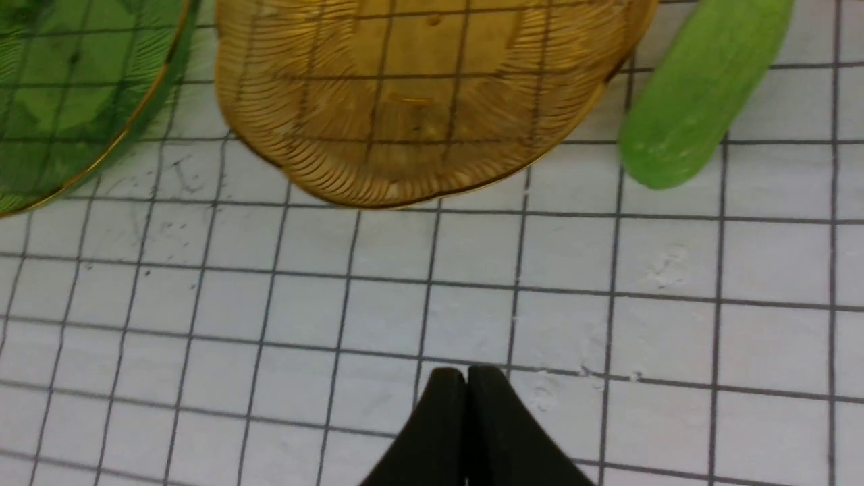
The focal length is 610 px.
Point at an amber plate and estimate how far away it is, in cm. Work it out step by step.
Location: (400, 98)
Endpoints: (219, 103), (593, 103)
Apparent size = 593 − 219 = 374 px
Physical size ≈ 20.6 cm
Distance = focal length × physical size / apparent size = 610 × 20.6 / 374 = 33.6 cm
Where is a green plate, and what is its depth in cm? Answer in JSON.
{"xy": [94, 52], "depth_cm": 43.2}
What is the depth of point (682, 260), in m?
0.299
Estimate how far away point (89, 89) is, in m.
0.426
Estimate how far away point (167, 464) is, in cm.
35.2
